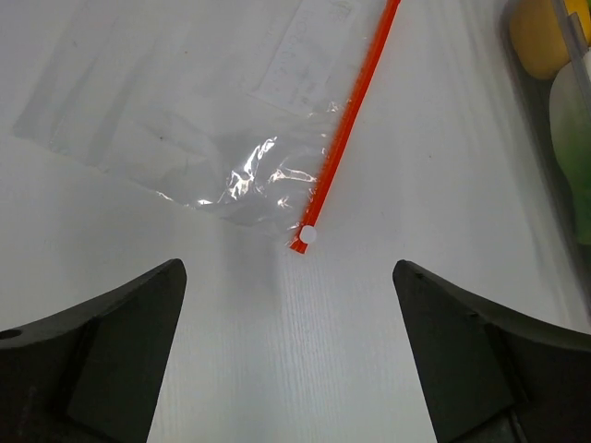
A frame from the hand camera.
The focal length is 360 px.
What depth would a depth sensor at the camera report for point (138, 257) (mm)? -> around 296 millimeters
Less than 200 millimeters between the lens and point (133, 338)? Write 1 for yes and 0 for no. -> 1
Give the depth of point (68, 401) relative to the camera. [mm] -> around 72 millimeters
What distance separates point (238, 251) from the camera (mm)? -> around 311 millimeters
Range to point (438, 394) (mm)? -> around 107 millimeters
